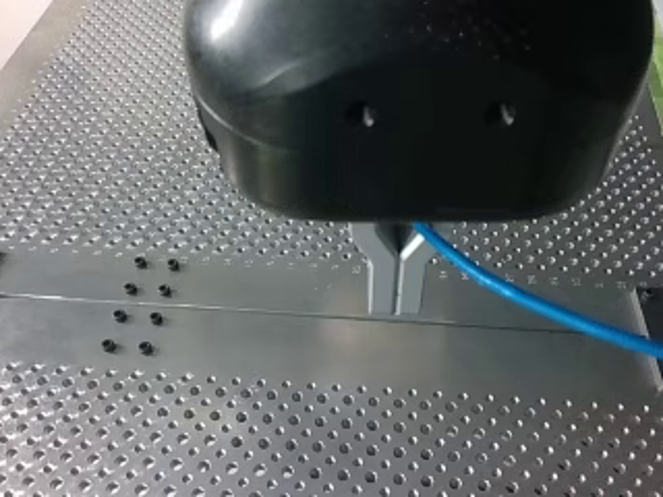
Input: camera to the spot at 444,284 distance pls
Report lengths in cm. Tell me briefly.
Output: The distance from the camera to the spot at 444,284 is 56.4 cm.
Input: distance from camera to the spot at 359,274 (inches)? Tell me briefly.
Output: The spot at 359,274 appears at a camera distance of 22.6 in.
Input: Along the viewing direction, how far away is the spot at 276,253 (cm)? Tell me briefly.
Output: The depth of the spot at 276,253 is 59.0 cm.
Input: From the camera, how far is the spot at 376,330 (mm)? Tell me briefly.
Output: Measured from the camera, the spot at 376,330 is 531 mm away.
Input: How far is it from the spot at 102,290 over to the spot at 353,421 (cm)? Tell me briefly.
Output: The distance from the spot at 102,290 to the spot at 353,421 is 25.2 cm.
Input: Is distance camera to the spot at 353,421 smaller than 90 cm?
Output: Yes
